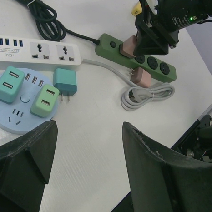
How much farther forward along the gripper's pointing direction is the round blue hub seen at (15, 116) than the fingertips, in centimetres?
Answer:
about 7.2 cm
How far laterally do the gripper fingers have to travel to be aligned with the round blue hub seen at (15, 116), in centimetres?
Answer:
left 11.7 cm
